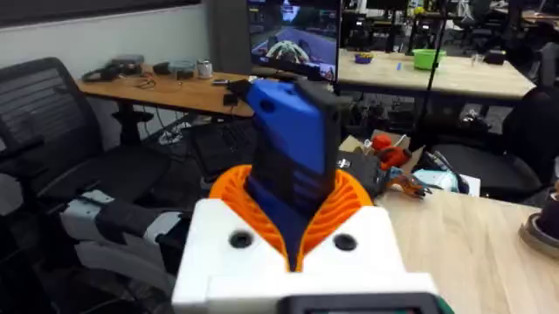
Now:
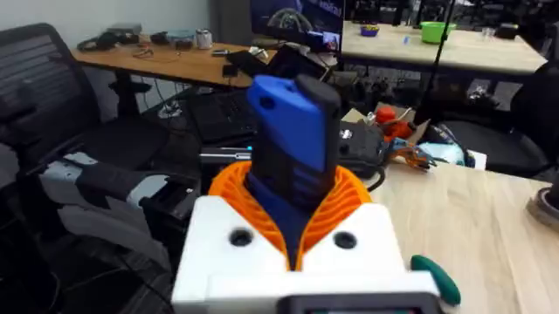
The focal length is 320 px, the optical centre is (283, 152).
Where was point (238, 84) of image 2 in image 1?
[238, 113]
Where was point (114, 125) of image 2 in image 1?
[116, 153]
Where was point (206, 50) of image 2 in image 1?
[207, 79]
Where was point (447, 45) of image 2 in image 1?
[439, 72]
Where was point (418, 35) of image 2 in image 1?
[411, 61]
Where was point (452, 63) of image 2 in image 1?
[444, 89]
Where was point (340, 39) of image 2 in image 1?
[336, 68]
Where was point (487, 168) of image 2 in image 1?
[481, 194]
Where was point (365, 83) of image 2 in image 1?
[361, 107]
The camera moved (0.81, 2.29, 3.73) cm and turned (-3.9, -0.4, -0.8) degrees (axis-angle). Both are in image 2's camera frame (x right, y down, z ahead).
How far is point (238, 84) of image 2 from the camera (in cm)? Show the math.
Match in image 1: (238, 113)
Lens distortion: small
Without the rotation = (238, 113) rotated by (3.9, 0.4, 0.8) degrees = (241, 90)
Parallax in y = 90 - 84 = 6 px, too small to triangulate
Estimated depth ≈ 150.8 cm
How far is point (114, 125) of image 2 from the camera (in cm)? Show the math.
Match in image 1: (116, 153)
Lens distortion: small
Without the rotation = (116, 153) rotated by (3.9, 0.4, 0.8) degrees = (119, 129)
Parallax in x = 119 - 114 = 5 px, too small to triangulate
Estimated depth ≈ 178.5 cm
